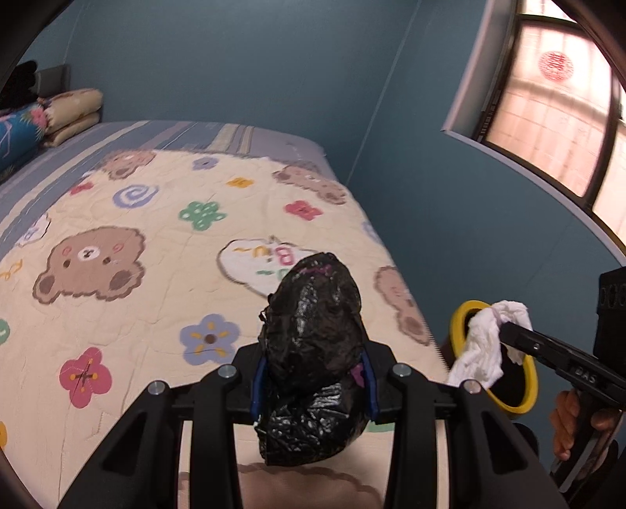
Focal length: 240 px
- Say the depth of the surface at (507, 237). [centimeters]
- 53.3 centimeters
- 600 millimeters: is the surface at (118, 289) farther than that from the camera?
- no
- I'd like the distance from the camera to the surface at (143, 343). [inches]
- 8.9 inches
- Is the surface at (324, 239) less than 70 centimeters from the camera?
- yes
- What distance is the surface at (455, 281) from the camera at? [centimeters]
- 72.7 centimeters
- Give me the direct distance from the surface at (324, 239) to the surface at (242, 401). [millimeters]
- 429 millimeters
